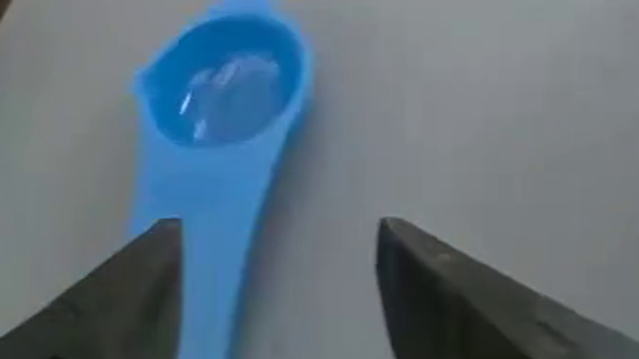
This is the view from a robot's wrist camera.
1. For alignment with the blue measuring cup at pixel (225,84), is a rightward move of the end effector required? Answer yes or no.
No
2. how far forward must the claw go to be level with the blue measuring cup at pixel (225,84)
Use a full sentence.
Only counting the approach direction, the blue measuring cup at pixel (225,84) is forward of the fingertip plane by 115 millimeters.
